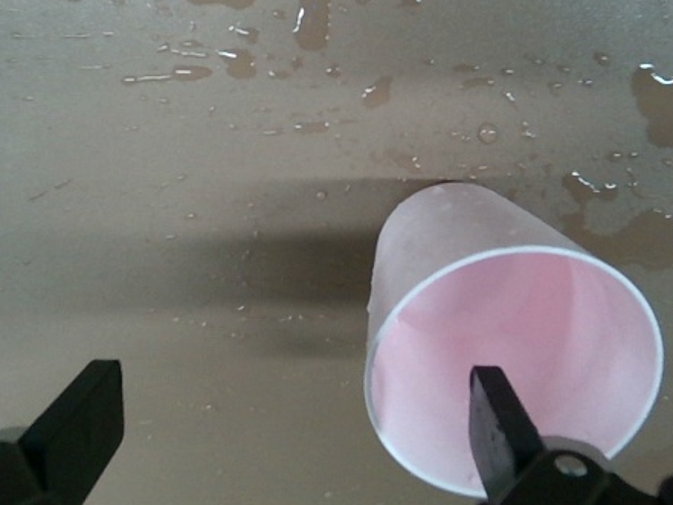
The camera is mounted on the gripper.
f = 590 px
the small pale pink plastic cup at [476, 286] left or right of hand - Right
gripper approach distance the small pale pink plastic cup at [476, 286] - 2.6 in
